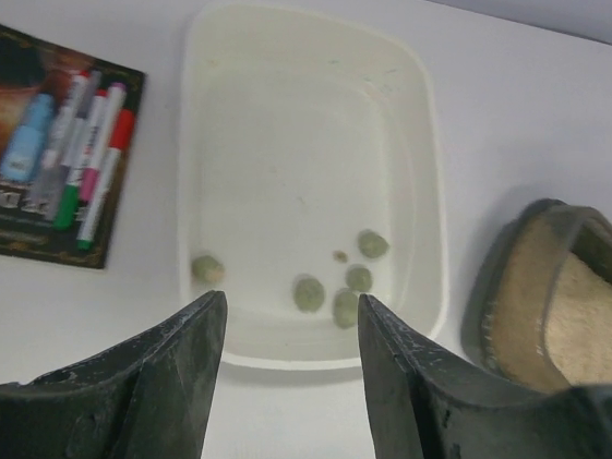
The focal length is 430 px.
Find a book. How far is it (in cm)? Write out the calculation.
Pixel: (48, 109)
Edge pixels: (16, 256), (60, 45)
Size in pixels = √((60 − 16)² + (256 − 45)²) = 216 px
Actual size ≈ 20.9 cm
Distance = focal length × actual size ÷ size in pixels = 430 × 20.9 ÷ 216 = 41.6 cm
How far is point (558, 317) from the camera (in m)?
0.59
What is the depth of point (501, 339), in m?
0.47
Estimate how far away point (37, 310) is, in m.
0.38
